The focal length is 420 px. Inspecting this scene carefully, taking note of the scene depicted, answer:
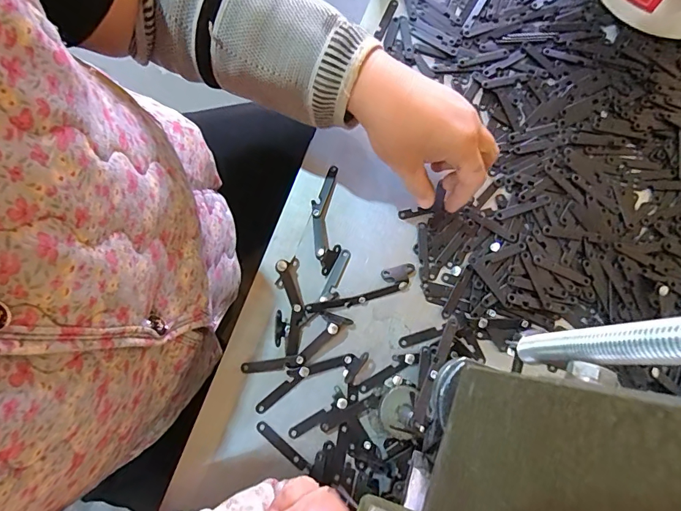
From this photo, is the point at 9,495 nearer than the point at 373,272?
Yes

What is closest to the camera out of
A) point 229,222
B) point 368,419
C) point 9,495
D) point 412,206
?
point 9,495

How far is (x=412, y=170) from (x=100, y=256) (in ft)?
0.722

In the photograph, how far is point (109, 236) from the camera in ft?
0.786

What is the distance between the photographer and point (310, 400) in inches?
13.50

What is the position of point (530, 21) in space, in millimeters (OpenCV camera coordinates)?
(189, -232, 420)

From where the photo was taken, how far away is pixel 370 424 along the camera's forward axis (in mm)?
339

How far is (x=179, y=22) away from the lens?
304mm

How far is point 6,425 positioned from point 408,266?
28.3 centimetres

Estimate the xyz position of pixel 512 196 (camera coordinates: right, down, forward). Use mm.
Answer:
(154, -52, 379)

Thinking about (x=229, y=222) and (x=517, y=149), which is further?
(x=229, y=222)

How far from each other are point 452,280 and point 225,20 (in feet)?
0.875

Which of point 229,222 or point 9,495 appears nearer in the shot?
point 9,495

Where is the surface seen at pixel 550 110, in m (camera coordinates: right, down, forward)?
(0.199, -0.137, 0.400)

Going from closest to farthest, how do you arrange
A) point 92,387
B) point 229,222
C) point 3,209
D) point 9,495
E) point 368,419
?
1. point 3,209
2. point 9,495
3. point 92,387
4. point 368,419
5. point 229,222

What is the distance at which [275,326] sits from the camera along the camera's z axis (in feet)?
1.139

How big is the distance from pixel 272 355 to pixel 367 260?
0.113 m

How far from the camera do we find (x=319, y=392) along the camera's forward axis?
0.343 m

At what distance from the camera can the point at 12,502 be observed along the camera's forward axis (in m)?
0.216

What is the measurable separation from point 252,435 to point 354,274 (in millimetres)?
154

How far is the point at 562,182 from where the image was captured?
0.383 meters

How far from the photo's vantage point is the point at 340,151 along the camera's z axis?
386 millimetres
